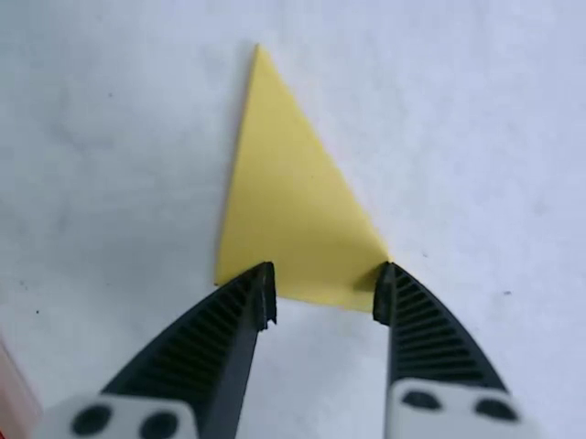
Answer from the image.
Estimate the true distance between the point at x=584, y=172 and the point at x=247, y=195.
(A) 18.8 cm
(B) 10.8 cm
B
Compute the norm of the vector from the point at x=485, y=377 to the point at x=108, y=403.
(A) 4.8 cm
(B) 7.2 cm
(C) 10.8 cm
B
In this photo, does the point at x=584, y=172 lie less than 30 cm from the point the shot was taken from?
(A) No
(B) Yes
B
